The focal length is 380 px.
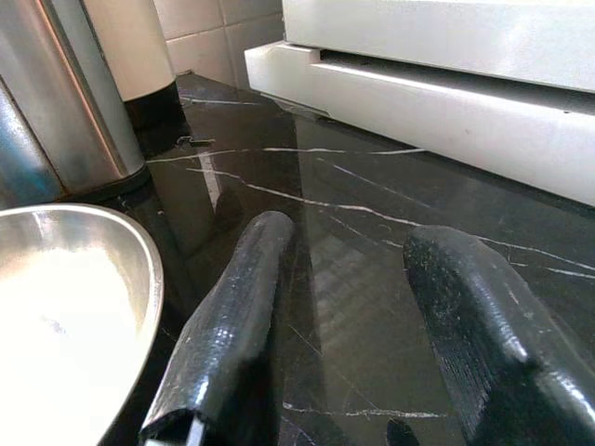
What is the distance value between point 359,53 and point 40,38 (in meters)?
0.24

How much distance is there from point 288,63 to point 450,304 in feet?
1.23

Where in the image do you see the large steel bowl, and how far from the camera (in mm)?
(65,307), 174 mm

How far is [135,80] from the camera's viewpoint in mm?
343

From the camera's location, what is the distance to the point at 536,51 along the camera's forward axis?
0.23m

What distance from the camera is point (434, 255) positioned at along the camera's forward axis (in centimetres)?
8.0

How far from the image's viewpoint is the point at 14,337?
0.544 ft

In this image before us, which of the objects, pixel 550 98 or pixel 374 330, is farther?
pixel 550 98

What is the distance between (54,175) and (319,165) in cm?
18.3

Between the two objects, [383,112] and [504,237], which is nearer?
[504,237]

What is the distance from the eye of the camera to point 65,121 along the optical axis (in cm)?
23.5

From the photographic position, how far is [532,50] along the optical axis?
0.769 ft

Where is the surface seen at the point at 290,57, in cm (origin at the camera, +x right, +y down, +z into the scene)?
(-1.1, -17.2, 39.1)

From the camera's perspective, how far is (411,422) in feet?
0.40

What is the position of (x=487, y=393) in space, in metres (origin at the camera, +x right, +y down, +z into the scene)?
(0.031, 0.028, 0.061)

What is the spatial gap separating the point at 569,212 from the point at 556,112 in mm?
61

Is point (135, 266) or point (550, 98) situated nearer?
point (135, 266)

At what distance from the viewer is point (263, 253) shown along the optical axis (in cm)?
7.5
